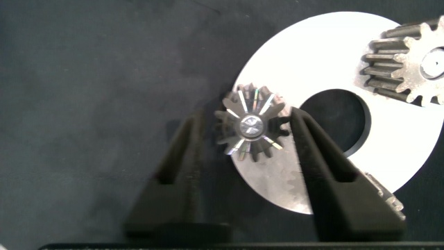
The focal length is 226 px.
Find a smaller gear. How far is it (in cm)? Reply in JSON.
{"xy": [250, 125], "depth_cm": 12.8}
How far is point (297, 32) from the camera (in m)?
0.133
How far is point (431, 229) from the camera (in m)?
0.172
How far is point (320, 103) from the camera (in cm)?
15.0
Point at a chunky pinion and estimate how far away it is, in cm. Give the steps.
Position in the image: (409, 62)
Edge pixels: (402, 26), (402, 100)
Size in the image = 100 - 26 = 74 px
Physical size ≈ 3.7 cm
Distance from the camera = focal length * physical size / size in the image = 226 * 3.7 / 74 = 11.3 cm
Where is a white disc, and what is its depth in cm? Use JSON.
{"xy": [326, 62], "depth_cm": 13.6}
